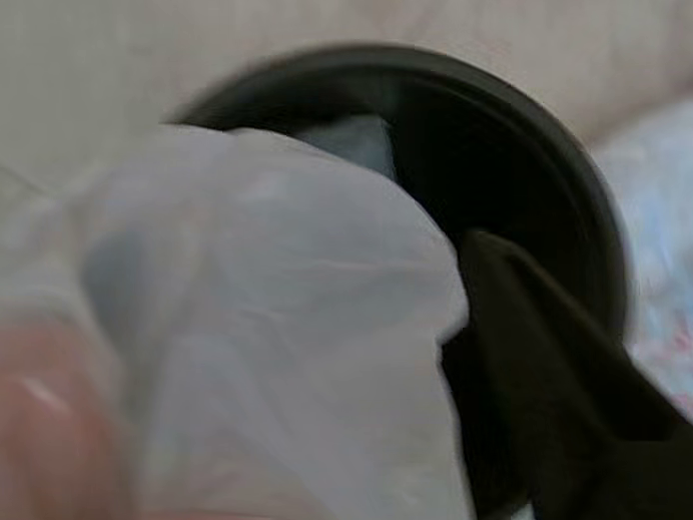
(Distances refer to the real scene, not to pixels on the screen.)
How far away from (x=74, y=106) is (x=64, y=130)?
0.069 feet

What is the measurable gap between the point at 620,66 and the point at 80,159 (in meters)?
0.45

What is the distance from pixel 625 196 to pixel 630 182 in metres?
0.01

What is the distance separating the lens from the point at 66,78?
1.604 feet

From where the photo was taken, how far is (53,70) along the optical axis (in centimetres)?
48.6

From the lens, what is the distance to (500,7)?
0.53 m

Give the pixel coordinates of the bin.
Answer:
(514, 151)

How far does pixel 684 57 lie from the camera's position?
0.56 meters

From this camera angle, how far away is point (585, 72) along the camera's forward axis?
554mm

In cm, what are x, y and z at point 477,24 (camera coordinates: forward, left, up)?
(53.1, -10.0, 18.6)

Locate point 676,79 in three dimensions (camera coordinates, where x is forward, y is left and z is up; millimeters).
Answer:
(569, -266, 147)

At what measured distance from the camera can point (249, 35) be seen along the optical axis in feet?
1.66

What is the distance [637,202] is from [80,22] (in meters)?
0.44

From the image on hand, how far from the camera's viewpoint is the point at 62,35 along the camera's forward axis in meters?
0.48

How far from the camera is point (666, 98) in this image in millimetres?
572
